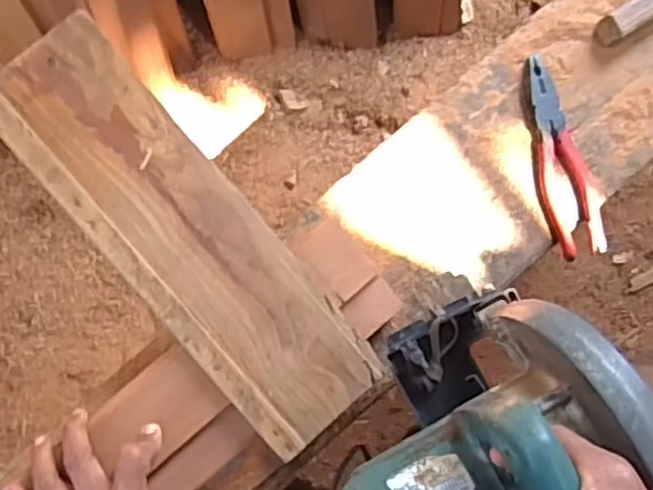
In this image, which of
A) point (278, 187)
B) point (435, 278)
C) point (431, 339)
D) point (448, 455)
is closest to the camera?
point (448, 455)

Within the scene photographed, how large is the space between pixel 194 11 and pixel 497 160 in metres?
0.458

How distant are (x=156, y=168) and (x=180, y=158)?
0.070 feet

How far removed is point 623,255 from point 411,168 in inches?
29.11

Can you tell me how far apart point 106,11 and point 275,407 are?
0.467 metres

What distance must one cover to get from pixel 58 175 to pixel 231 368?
21.1 cm

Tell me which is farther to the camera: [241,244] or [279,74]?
[279,74]

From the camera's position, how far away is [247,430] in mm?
583

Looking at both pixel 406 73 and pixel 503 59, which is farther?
pixel 406 73

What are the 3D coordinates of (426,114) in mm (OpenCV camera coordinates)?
(96, -121, 680)

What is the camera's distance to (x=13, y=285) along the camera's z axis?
86.1 centimetres

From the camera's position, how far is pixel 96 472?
0.547 meters

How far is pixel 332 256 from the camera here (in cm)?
60.3

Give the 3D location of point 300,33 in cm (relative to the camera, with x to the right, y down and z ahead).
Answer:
(-3.4, -28.7, 100.9)

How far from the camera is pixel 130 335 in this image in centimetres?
85.6

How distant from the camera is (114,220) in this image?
1.941 ft

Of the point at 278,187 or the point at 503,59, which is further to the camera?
the point at 278,187

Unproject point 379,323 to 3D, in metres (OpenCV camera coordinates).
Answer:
(0.047, 0.070, 0.616)

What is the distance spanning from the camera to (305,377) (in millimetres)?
582

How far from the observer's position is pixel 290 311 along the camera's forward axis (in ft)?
1.936

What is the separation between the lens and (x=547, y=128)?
0.670 meters

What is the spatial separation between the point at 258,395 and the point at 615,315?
87.9 centimetres

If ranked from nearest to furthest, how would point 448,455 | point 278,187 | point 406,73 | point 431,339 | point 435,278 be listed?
1. point 448,455
2. point 431,339
3. point 435,278
4. point 278,187
5. point 406,73
